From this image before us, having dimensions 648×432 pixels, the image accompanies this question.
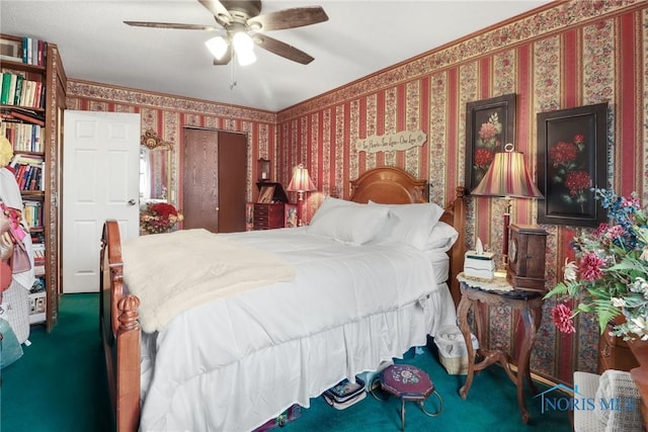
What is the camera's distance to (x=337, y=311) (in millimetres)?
1812

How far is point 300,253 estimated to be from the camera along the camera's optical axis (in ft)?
7.20

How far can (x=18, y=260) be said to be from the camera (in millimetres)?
2039

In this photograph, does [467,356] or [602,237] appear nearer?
[602,237]

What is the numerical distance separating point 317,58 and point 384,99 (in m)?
0.80

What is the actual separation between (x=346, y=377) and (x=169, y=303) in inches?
45.0

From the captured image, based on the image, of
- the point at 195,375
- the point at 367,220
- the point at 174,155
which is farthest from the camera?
the point at 174,155

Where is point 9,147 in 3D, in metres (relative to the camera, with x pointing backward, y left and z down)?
(-1.98, 1.86, -0.41)

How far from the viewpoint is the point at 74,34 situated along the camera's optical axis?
8.98 feet

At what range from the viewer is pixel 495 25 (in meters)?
2.48

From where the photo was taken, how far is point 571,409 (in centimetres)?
169

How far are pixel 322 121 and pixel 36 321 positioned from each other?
3514 millimetres

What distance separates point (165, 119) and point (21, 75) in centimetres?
163

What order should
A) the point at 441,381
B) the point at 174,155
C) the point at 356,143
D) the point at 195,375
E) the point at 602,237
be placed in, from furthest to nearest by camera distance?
the point at 174,155 > the point at 356,143 > the point at 441,381 > the point at 195,375 > the point at 602,237

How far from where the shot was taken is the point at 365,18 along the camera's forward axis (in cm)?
242

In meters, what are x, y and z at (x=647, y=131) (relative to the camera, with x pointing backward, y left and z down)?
(-1.83, -1.78, -0.47)

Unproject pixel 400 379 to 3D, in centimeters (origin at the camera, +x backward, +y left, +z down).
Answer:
(-191, -44, 94)

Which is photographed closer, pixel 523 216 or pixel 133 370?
pixel 133 370

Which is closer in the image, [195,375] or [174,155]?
[195,375]

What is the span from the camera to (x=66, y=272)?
3.66 metres

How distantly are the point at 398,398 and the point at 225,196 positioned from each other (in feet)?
12.6

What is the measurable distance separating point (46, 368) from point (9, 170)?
5.08ft

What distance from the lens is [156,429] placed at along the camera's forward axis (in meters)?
1.20
